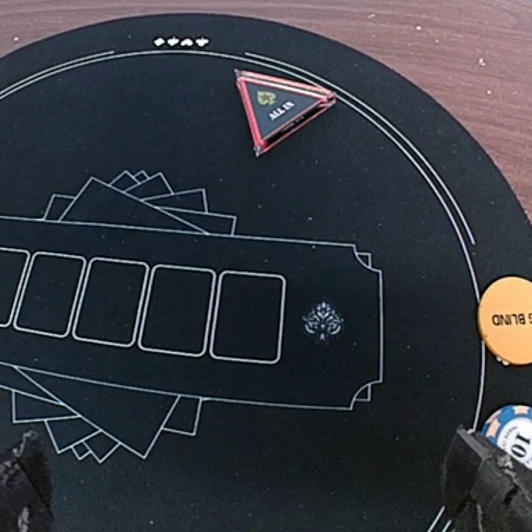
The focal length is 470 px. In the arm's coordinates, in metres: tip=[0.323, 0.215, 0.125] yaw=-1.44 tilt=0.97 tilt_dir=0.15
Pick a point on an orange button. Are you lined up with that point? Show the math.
Orange button: at (516, 312)
Spot straight below the gripper: (259, 477)
Offset right in the picture: about 0.138 m
Offset up in the picture: about 0.070 m
Picture right, in the arm's axes = (cos(yaw), sin(yaw)) = (cos(-1.44), sin(-1.44)) = (0.130, -0.991)
Picture up, in the arm's axes = (-sin(yaw), cos(yaw)) = (0.991, 0.130)
Move = offset right * picture right + offset up * picture up = 0.138 * (0.130, -0.991) + 0.070 * (0.991, 0.130) = (0.087, -0.128) m
Goal = tip + move = (0.323, 0.215) + (0.087, -0.128) = (0.410, 0.087) m
Length of the move = sqrt(0.087^2 + (-0.128)^2) = 0.155 m
Lined up (within 0.02 m)? 0.155 >= 0.02, so no
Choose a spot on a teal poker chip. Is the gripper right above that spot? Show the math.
Teal poker chip: at (518, 430)
Spot straight below the gripper: (259, 477)
Offset right in the picture: about 0.125 m
Offset up in the picture: about 0.008 m
Picture right, in the arm's axes = (cos(yaw), sin(yaw)) = (cos(-1.44), sin(-1.44)) = (0.130, -0.991)
Picture up, in the arm's axes = (-sin(yaw), cos(yaw)) = (0.991, 0.130)
Move = offset right * picture right + offset up * picture up = 0.125 * (0.130, -0.991) + 0.008 * (0.991, 0.130) = (0.024, -0.123) m
Goal = tip + move = (0.323, 0.215) + (0.024, -0.123) = (0.347, 0.092) m
Length of the move = sqrt(0.024^2 + (-0.123)^2) = 0.125 m
Lined up (within 0.02 m)? 0.125 >= 0.02, so no
